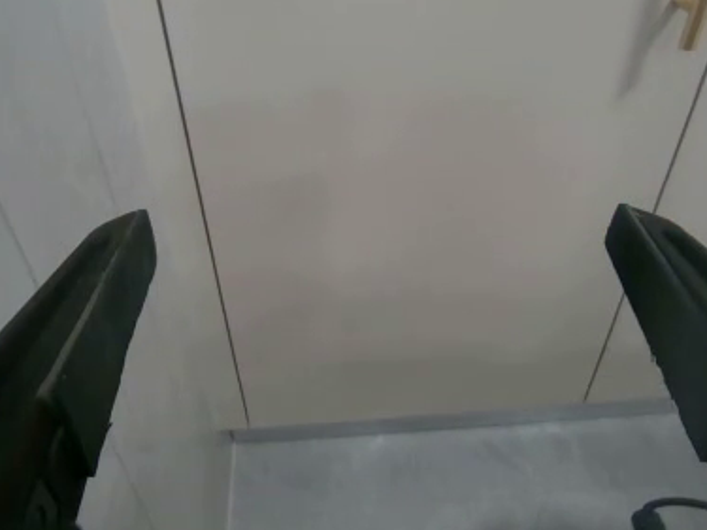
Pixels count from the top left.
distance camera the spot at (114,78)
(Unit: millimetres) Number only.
383
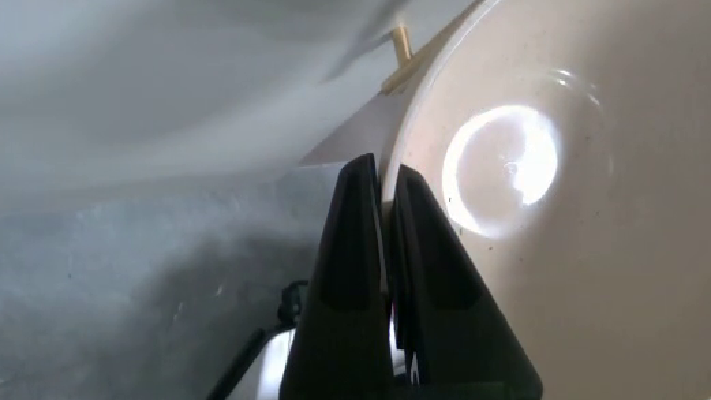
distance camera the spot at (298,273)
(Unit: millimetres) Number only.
810
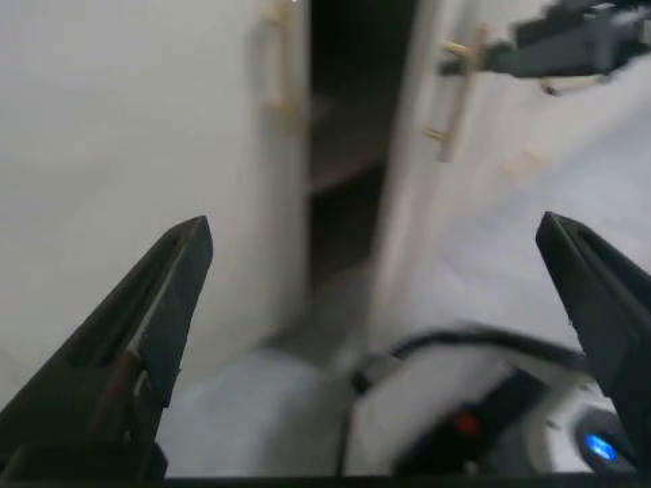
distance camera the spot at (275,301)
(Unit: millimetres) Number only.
773
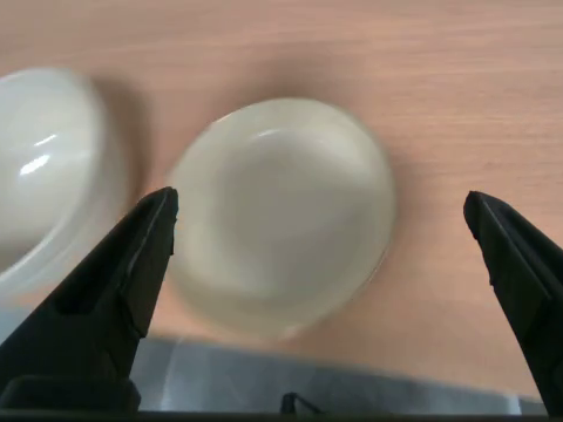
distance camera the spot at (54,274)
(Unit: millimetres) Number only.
216
